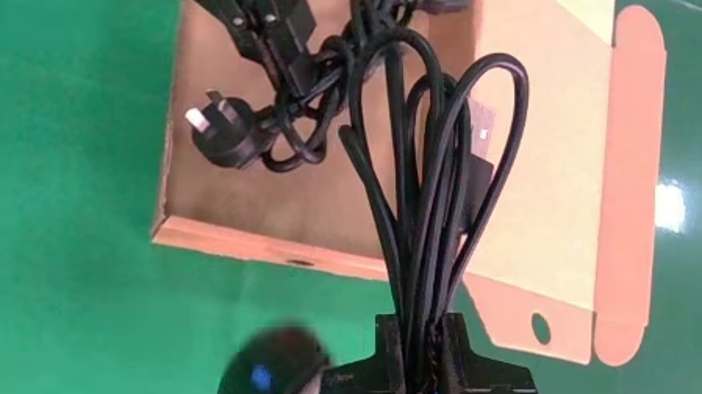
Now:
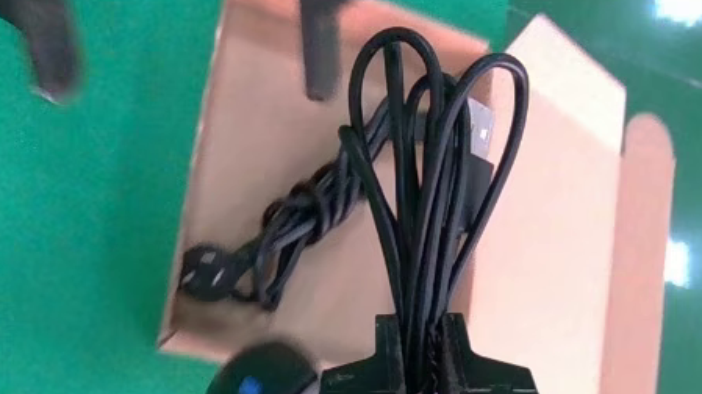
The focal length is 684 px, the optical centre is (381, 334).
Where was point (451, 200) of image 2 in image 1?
on the gripper
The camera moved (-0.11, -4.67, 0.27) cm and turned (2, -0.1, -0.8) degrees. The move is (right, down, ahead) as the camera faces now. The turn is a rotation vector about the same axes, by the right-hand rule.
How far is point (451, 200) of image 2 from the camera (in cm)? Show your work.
Match in image 1: it moves with the camera, so can't triangulate
Estimated depth ≈ 14.9 cm
